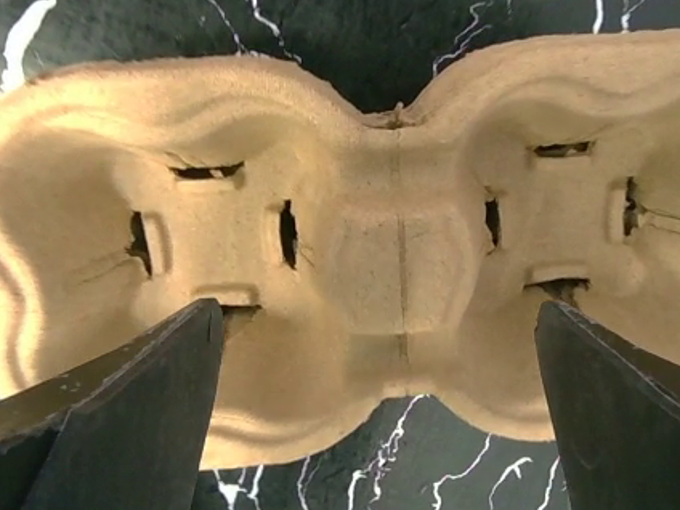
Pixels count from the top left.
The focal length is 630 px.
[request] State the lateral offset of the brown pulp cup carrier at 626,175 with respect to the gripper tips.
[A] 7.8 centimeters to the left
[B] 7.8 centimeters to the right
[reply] B
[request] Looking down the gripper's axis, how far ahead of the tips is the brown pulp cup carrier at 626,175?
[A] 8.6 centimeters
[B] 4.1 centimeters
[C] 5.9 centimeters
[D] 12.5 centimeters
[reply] C
